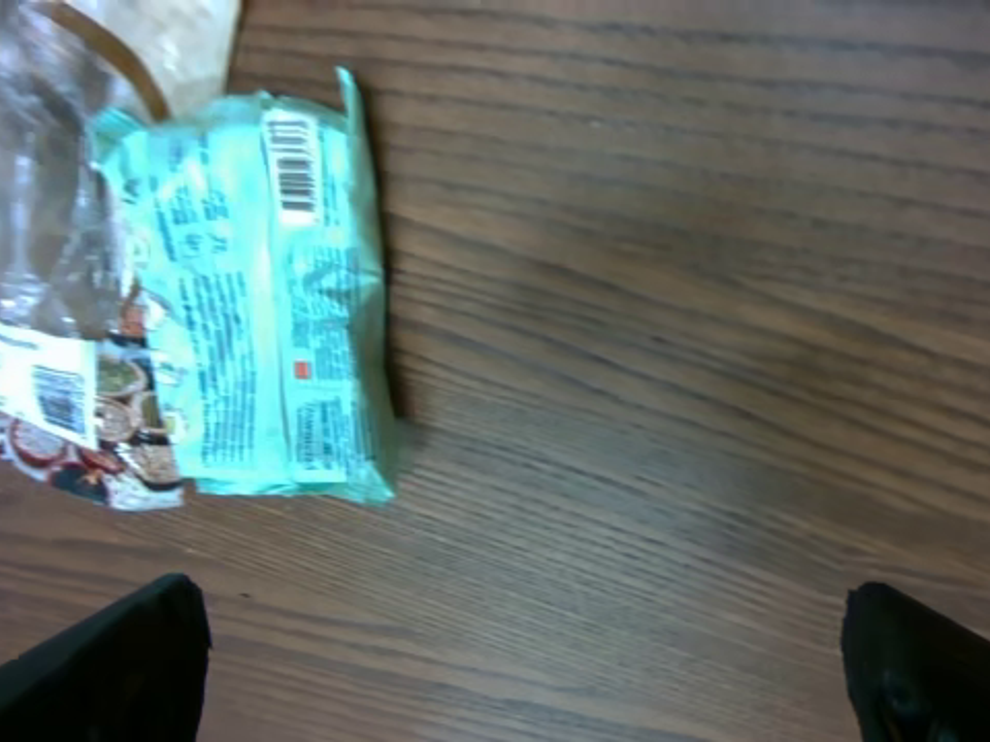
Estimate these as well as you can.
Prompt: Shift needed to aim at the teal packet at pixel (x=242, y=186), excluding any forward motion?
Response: Shift 82 mm to the left and 41 mm up.

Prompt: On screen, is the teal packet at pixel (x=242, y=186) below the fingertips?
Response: No.

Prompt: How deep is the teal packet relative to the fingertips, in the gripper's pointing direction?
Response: About 112 mm.

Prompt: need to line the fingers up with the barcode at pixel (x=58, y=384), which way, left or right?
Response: It's left for the barcode at pixel (x=58, y=384).

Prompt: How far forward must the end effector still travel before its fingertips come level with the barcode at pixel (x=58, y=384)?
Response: 111 mm forward.

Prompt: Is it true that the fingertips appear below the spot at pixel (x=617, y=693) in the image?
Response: No.

